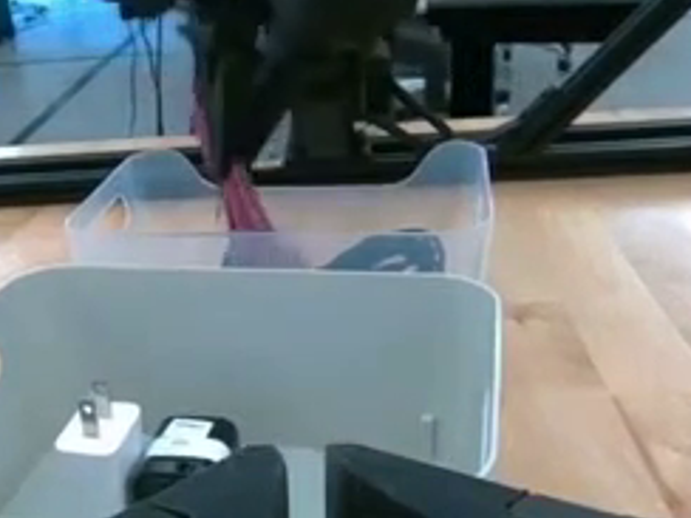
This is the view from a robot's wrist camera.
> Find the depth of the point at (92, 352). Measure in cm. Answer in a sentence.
Along the camera's viewing axis, the point at (92, 352) is 38 centimeters out.
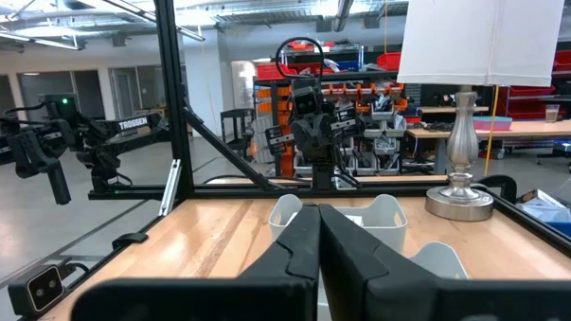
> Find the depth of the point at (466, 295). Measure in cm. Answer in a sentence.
Along the camera's viewing axis, the point at (466, 295) is 3 centimeters out.
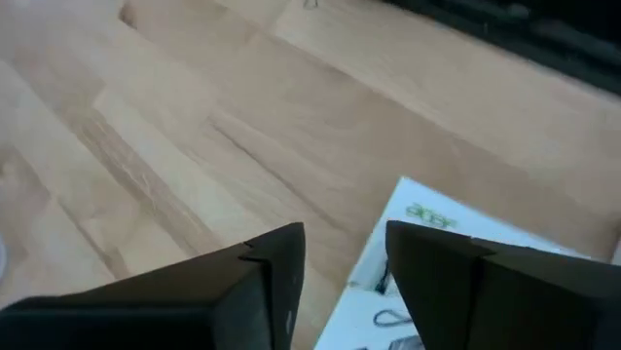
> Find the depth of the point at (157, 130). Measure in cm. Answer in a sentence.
Along the camera's viewing axis, the point at (157, 130) is 21 centimeters out.
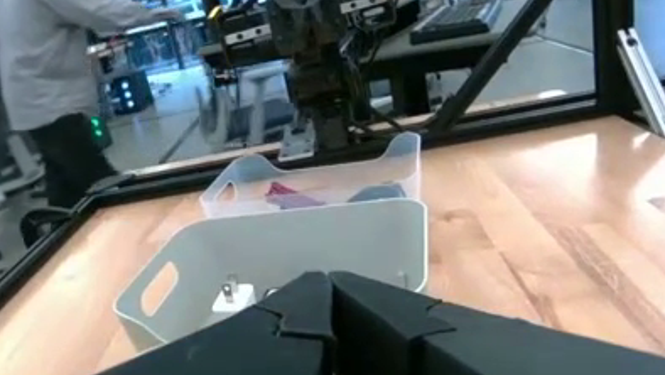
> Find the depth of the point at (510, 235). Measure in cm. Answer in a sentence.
Along the camera's viewing axis, the point at (510, 235) is 49 centimeters out.
